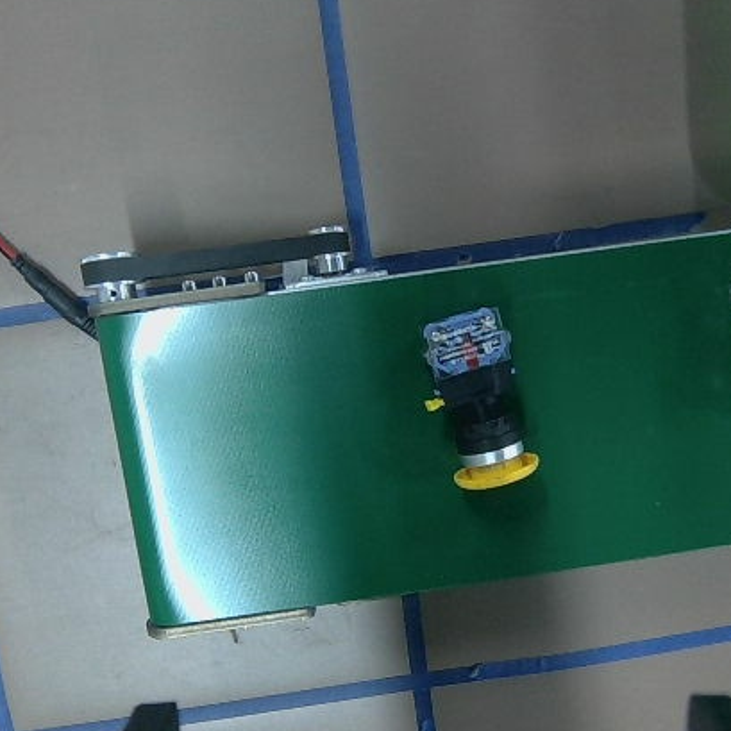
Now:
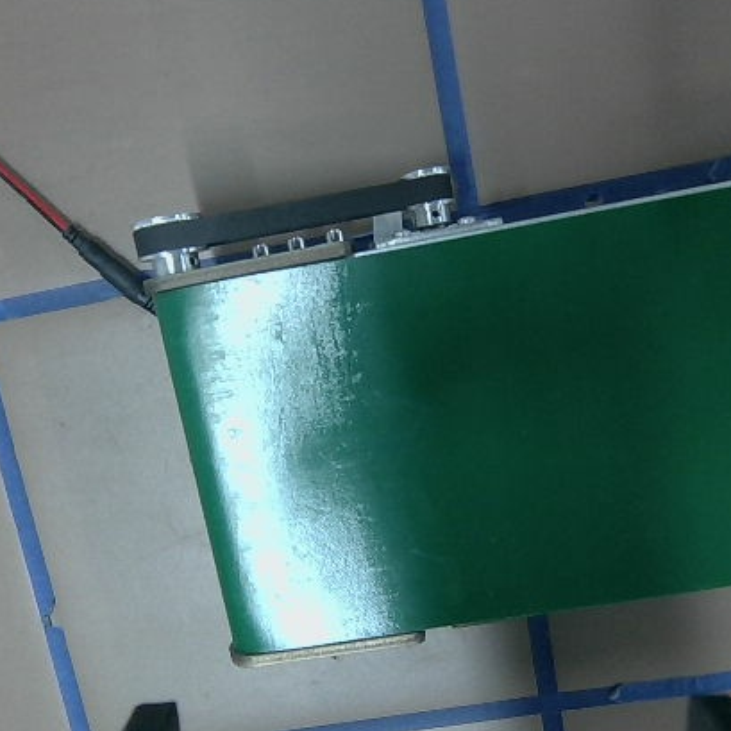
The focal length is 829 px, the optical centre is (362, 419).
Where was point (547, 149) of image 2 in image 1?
[428, 215]
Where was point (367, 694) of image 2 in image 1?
[264, 674]
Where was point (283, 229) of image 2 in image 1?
[208, 269]
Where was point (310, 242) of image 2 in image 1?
[230, 280]
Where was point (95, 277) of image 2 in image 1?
[37, 300]
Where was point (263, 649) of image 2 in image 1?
[177, 622]
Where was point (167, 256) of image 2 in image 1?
[108, 286]
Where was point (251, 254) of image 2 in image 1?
[180, 288]
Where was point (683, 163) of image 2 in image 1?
[535, 233]
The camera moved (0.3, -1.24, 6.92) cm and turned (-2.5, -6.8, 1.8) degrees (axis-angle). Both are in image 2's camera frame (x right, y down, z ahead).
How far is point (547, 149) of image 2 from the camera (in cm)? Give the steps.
Match in image 1: (428, 215)
Lens distortion: small
Corrected for the turn = (428, 215) rotated by (2.5, 6.8, -1.8) degrees = (523, 169)
Shift in x = 523 − 547 = -24 px
Pixels from centre = 523 − 362 = 161 px
Depth = (focal length × move right − pixels from centre × move ahead) ÷ shift = (829 × 0.3 − 161 × 6.92) ÷ (-24) = (248.7 − 1114.12) ÷ (-24) = -865.42 ÷ (-24) = 36.1 cm
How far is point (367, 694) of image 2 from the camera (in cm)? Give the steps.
Match in image 1: (264, 674)
Lens distortion: small
Corrected for the turn = (264, 674) rotated by (2.5, 6.8, -1.8) degrees = (371, 635)
Shift in y = 635 − 694 = -59 px
Pixels from centre = 635 − 419 = 216 px
Depth = (focal length × move down − pixels from centre × move ahead) ÷ shift = (829 × (-1.24) − 216 × 6.92) ÷ (-59) = (-1027.96 − 1494.72) ÷ (-59) = -2522.68 ÷ (-59) = 42.8 cm
